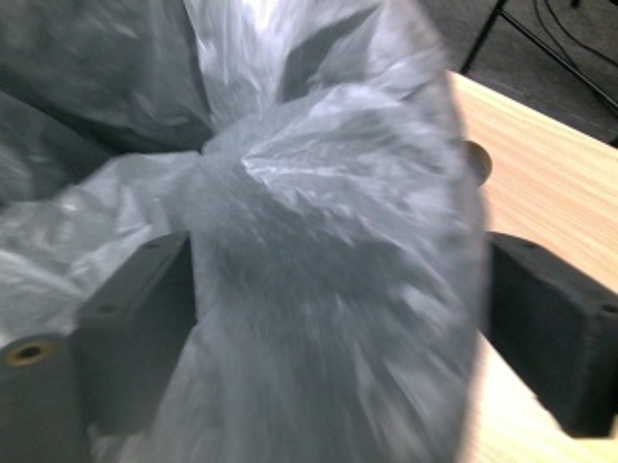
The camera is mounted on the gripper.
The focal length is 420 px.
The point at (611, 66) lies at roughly 1162 mm from the camera.
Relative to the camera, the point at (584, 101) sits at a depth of 1129 mm.
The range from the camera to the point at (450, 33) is 1248 mm.
